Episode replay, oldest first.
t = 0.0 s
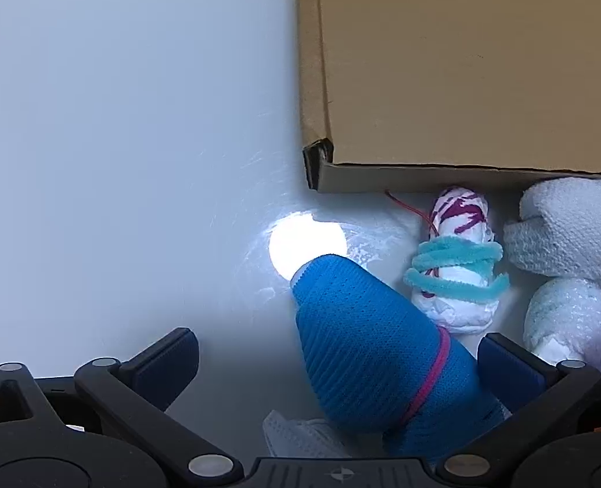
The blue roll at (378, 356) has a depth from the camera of 0.133 m.
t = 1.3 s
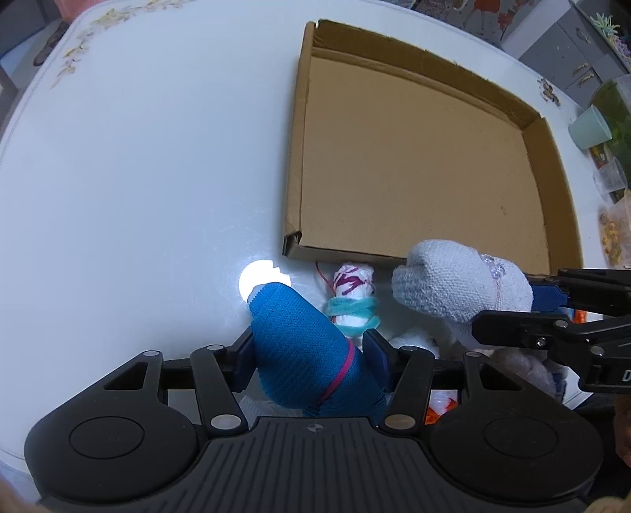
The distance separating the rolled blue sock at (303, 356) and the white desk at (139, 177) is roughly 0.171 m.
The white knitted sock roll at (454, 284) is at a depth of 0.146 m.
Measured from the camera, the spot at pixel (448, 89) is 0.255 m away.
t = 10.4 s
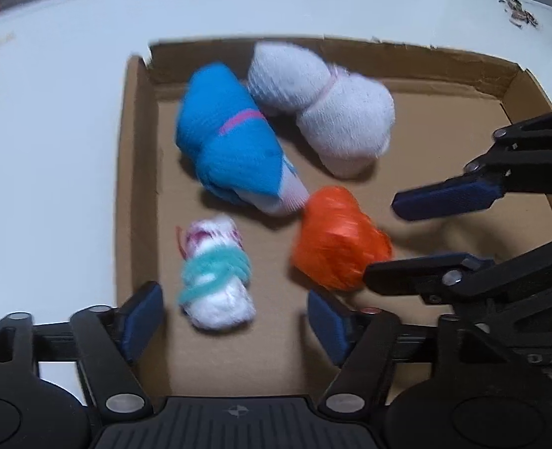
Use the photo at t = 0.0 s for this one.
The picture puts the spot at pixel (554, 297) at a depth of 0.137 m.
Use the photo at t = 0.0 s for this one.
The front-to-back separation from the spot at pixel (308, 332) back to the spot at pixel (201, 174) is 0.028 m.
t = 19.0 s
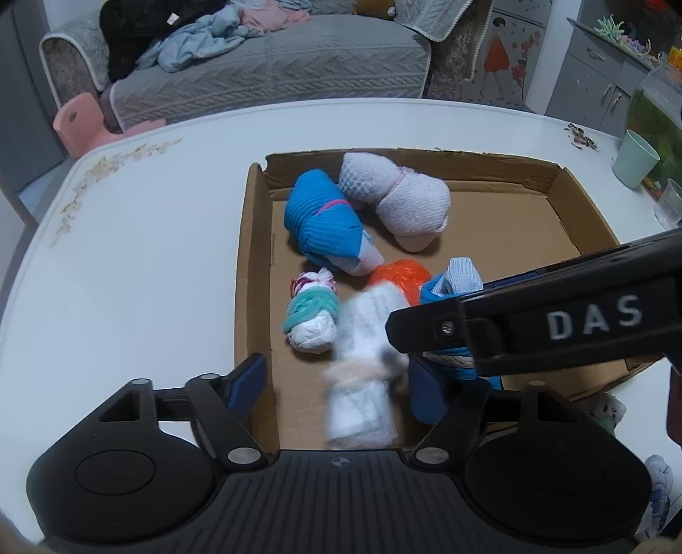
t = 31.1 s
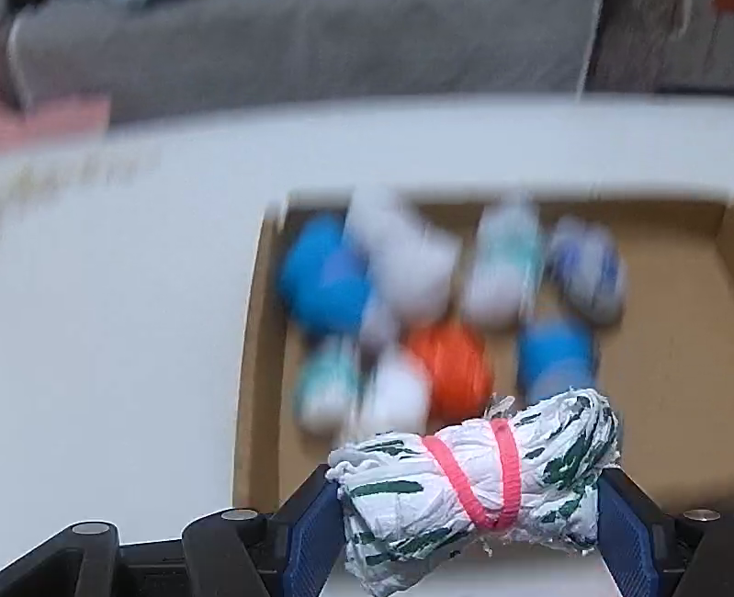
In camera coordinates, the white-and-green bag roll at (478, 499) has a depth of 0.128 m.
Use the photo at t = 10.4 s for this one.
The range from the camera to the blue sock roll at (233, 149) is 0.169 m.
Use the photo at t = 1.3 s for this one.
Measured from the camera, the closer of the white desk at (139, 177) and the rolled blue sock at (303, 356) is the rolled blue sock.
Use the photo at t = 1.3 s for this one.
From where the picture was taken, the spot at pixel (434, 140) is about 0.241 m away.
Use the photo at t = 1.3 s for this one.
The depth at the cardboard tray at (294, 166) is 0.165 m.
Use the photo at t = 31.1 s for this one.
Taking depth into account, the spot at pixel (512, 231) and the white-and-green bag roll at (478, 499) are 0.274 m apart.
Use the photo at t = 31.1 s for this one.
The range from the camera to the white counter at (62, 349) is 0.404 m.
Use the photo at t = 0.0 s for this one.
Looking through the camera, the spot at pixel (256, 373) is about 0.160 m away.
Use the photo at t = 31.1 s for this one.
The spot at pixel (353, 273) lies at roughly 0.372 m from the camera.
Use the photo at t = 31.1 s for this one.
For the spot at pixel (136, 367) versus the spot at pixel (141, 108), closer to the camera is the spot at pixel (136, 367).
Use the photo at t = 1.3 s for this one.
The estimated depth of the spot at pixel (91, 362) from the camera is 0.151 m.
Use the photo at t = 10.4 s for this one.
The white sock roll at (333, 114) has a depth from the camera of 0.181 m.
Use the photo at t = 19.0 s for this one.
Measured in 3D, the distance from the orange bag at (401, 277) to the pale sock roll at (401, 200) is 0.058 m.
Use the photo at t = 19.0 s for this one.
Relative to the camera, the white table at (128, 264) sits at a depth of 0.234 m.
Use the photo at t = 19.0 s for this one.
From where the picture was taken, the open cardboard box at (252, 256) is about 0.186 m away.
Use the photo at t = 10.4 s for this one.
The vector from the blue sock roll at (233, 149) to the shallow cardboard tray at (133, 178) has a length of 0.048 m.
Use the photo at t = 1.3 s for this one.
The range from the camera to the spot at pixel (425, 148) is 0.236 m.
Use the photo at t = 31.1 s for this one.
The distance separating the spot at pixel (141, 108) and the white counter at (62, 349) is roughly 0.866 m.
